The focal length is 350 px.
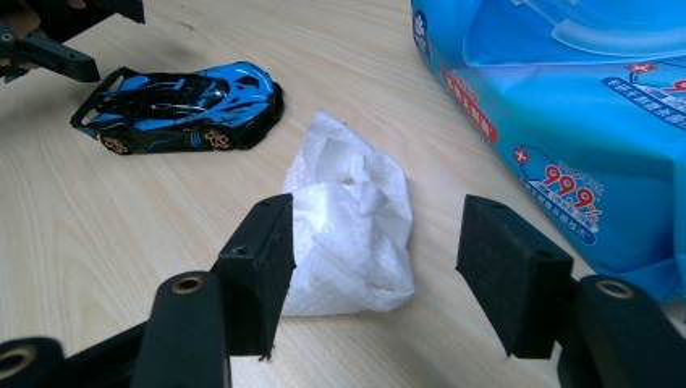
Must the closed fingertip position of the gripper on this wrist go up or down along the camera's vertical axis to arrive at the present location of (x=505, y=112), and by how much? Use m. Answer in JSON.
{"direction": "up", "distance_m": 0.040}

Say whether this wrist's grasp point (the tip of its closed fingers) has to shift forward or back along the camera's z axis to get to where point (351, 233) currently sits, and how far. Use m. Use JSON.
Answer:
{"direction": "forward", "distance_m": 0.022}

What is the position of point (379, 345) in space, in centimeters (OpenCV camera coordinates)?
(1.4, 5.9, 13.8)

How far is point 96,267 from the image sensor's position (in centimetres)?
20.3

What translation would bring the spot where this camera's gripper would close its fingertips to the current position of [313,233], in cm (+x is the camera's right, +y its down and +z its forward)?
(-2.0, 0.8, 1.9)

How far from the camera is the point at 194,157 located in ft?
0.796

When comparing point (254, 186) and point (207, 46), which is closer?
point (254, 186)

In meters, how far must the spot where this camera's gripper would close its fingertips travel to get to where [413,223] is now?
0.060

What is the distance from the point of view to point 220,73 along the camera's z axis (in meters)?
0.255

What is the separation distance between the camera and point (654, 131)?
10.1 cm

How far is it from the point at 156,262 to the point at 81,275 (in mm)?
49

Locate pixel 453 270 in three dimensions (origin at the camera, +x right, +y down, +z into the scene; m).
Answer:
(0.047, 0.033, 0.148)

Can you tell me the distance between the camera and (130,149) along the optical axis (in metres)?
0.257

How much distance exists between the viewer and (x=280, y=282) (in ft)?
0.271

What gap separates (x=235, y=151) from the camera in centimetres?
23.5

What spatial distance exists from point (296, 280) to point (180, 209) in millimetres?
115

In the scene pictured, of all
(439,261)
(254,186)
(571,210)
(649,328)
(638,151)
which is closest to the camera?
(649,328)

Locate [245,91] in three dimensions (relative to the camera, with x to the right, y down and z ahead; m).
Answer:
(-0.067, -0.070, 0.241)

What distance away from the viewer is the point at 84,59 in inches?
9.54

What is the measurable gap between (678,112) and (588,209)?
3.9 centimetres

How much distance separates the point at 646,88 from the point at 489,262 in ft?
0.276

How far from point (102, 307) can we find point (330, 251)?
13.7 centimetres

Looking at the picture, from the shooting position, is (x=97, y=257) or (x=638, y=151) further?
(x=97, y=257)

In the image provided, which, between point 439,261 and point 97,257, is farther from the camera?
point 97,257

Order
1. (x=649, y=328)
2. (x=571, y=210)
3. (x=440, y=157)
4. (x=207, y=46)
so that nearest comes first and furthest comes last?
1. (x=649, y=328)
2. (x=571, y=210)
3. (x=440, y=157)
4. (x=207, y=46)

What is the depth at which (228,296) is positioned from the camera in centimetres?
6.8

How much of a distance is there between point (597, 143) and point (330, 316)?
0.117 m
